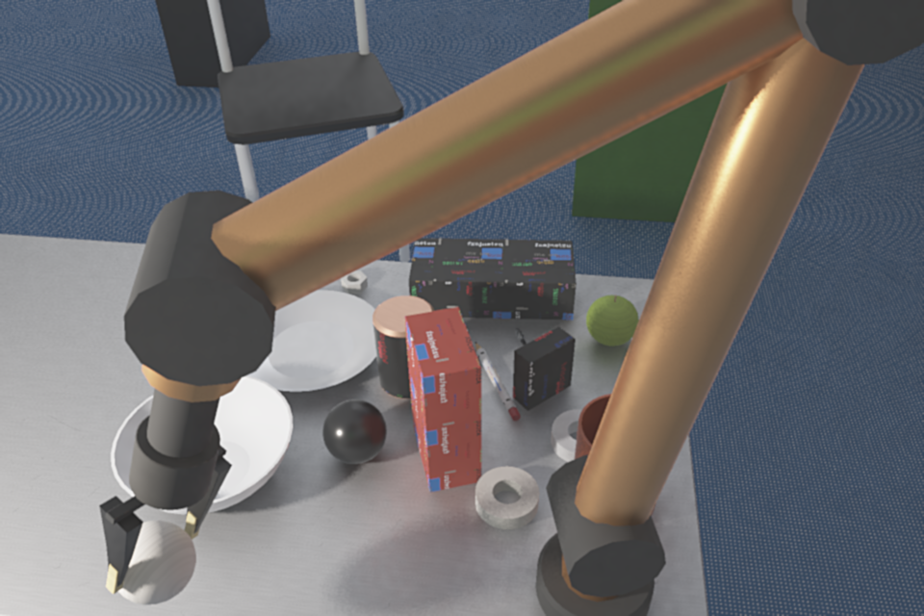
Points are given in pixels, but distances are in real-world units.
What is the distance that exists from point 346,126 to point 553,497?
4.677 feet

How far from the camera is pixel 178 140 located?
2855mm

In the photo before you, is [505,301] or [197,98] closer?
[505,301]

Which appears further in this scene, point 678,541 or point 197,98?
point 197,98

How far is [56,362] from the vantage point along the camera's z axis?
1043mm

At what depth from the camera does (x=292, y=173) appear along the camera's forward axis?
8.724 ft

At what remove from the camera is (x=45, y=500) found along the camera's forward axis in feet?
2.87

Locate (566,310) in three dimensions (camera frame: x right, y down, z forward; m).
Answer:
(0.141, 0.003, 1.081)

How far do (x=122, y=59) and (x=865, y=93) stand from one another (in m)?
3.04

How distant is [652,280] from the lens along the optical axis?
1158 millimetres

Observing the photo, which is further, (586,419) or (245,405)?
(245,405)

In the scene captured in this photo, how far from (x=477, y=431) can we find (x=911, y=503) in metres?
1.21

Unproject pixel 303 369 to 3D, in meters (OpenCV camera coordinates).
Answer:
(-0.202, 0.078, 1.021)

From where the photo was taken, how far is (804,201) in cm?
247.8

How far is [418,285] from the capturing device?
1067mm

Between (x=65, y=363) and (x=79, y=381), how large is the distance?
1.80 inches

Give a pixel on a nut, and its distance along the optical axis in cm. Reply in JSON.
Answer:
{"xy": [354, 282], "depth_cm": 113.7}

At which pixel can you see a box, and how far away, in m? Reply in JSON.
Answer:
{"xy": [543, 368], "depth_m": 0.934}

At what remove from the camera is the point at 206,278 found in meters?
0.44
